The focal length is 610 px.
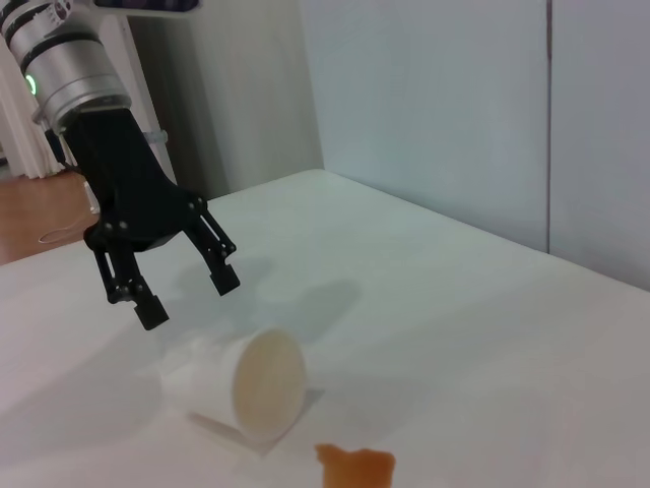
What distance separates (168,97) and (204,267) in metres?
1.445

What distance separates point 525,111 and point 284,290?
0.288 meters

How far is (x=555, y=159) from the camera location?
574mm

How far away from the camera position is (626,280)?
55.1 cm

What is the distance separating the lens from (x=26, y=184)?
3.608 metres

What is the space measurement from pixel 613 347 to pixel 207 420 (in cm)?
30.3

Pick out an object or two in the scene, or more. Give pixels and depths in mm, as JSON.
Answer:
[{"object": "cup", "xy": [250, 383], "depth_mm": 392}]

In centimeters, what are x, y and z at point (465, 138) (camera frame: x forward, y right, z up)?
(67.0, 14.5, 11.6)

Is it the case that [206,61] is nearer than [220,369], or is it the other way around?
[220,369]

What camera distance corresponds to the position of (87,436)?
44.5 centimetres

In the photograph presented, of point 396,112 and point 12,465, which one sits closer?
point 12,465

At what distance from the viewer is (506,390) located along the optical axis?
0.431 metres

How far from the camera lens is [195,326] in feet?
1.865

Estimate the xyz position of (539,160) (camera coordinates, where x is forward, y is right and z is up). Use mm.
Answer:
(590, 198, 82)

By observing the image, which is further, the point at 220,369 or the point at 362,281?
the point at 362,281

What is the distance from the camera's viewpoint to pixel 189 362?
411 mm

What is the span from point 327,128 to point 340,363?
516 mm

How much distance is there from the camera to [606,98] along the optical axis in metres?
0.508
